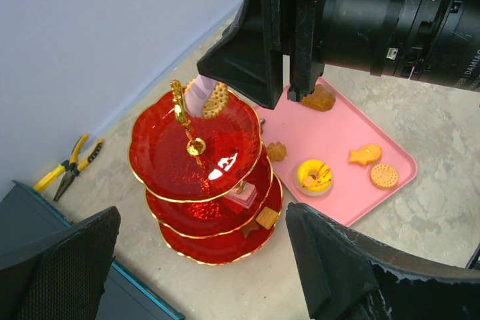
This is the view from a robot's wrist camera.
If the doughnut located at <313, 177> is struck on the side facing away from the handle located at <181, 109>, which way does it get knocked from the camera's view, right or left?
Left

If the handle located at <181, 109> and the doughnut located at <313, 177> were lined up directly in front of the lens without changing how far each is from it, which would be at least partly hidden, the doughnut located at <313, 177> or the handle located at <181, 109>?
The doughnut

If you cropped inward from the left edge of this photo, which would be cut off first, the handle located at <181, 109> or the doughnut located at <313, 177>?
The handle

Which half, top or bottom, does the three-tier stand located at <165, 156> occupy after the frame is given a three-quarter turn clockwise?
Bottom

Sorting the image centre and the three-tier stand located at <165, 156> by x descending, which comes first, the centre or the object?
The centre

